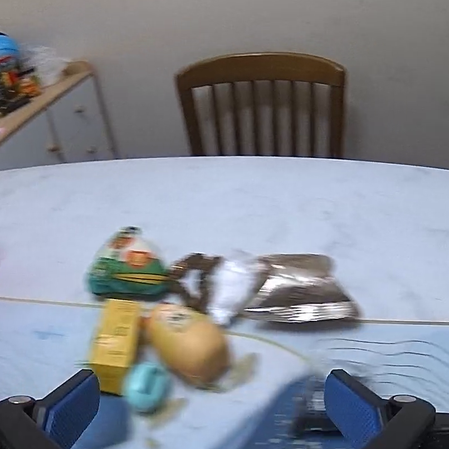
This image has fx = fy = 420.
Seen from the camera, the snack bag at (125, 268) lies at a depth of 380 mm.
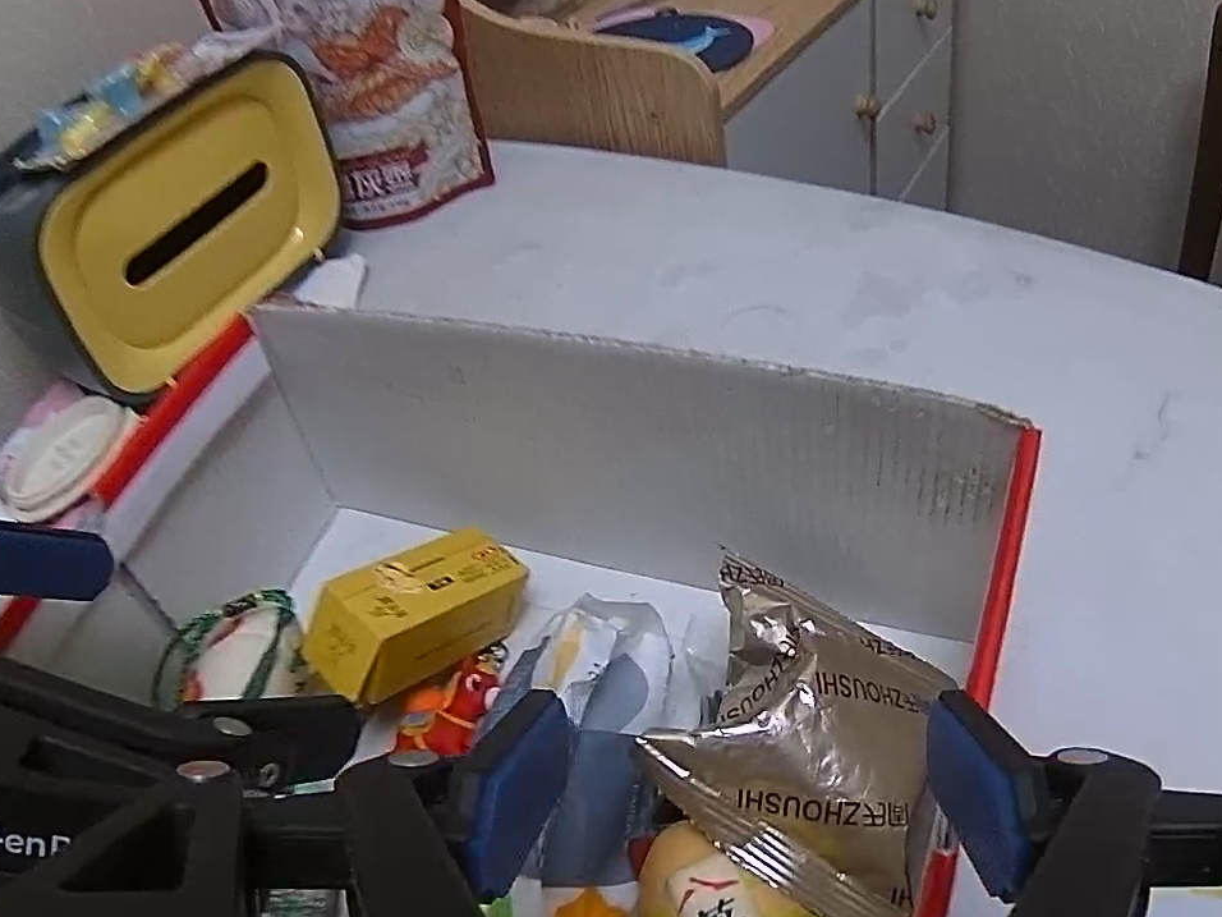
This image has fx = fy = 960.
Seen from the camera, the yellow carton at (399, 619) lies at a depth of 279 mm.
